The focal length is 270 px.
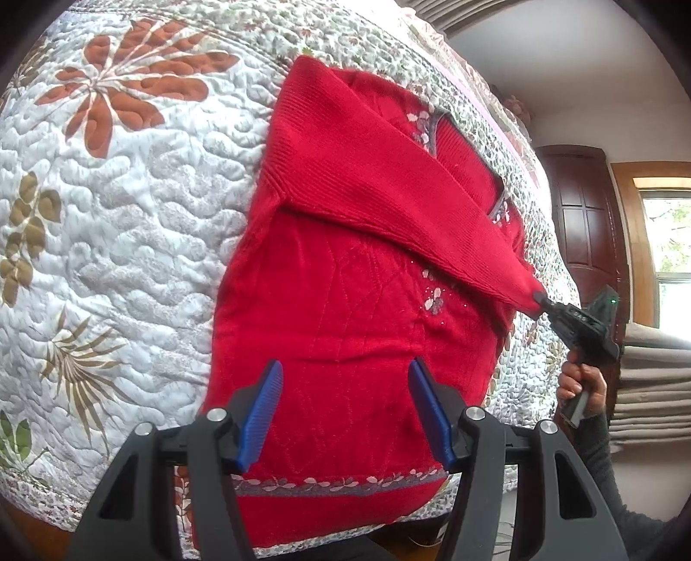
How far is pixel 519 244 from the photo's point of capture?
1.274 ft

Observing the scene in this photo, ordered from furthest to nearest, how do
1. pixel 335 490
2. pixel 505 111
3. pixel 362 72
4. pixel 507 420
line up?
pixel 505 111 → pixel 507 420 → pixel 335 490 → pixel 362 72

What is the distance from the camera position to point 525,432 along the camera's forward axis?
2.68 inches

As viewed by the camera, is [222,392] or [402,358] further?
[402,358]

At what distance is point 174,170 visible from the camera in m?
0.143

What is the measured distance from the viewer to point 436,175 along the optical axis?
0.265 meters

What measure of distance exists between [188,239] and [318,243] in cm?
9.9

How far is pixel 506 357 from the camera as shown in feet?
1.388

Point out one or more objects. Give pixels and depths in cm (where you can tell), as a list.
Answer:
- red ribbed sleeve (389, 181): 23.8 cm
- hem band (341, 483)

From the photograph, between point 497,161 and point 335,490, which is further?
point 497,161

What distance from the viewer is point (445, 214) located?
10.92 inches

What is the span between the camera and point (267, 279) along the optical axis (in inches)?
7.31

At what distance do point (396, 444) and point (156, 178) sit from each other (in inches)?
13.39

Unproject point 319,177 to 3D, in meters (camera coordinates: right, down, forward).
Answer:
(-0.021, -0.093, 0.196)

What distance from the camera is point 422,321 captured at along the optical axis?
274mm

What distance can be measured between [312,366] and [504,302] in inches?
12.01

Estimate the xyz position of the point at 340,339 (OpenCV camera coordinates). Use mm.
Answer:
(-4, 38, 219)

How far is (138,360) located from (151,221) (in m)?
0.095
